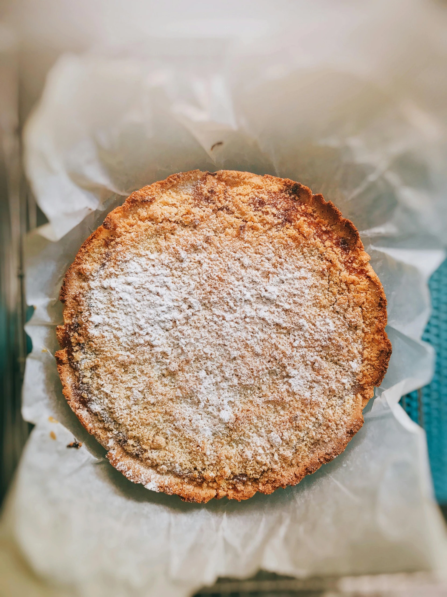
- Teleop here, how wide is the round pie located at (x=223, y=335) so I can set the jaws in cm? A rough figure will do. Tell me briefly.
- Somewhere near 24 centimeters.
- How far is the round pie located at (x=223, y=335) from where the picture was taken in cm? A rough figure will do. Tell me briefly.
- It's about 31 centimeters away.
